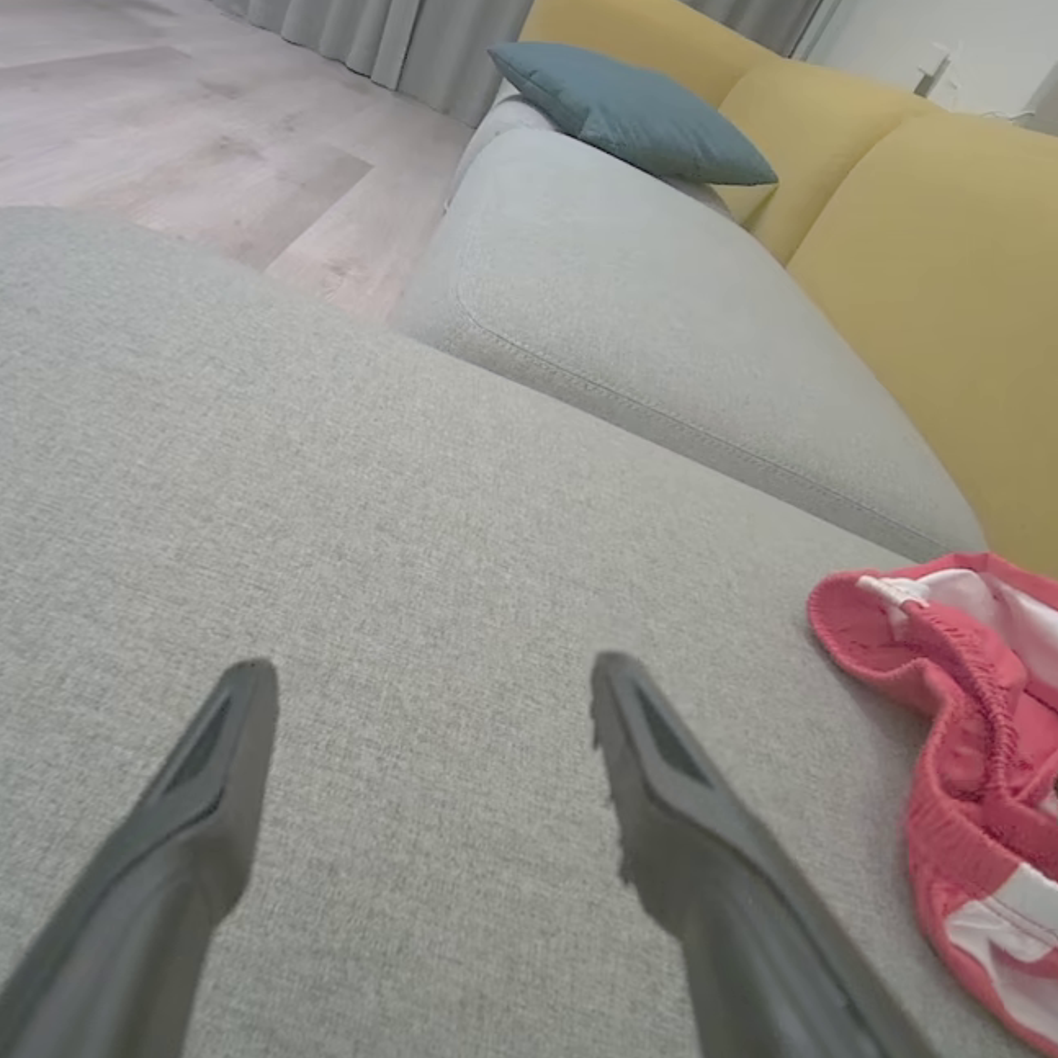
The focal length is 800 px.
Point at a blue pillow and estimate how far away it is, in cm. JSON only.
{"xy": [633, 113], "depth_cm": 147.3}
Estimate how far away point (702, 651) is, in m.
0.288
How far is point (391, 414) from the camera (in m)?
0.340
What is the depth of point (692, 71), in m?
2.374
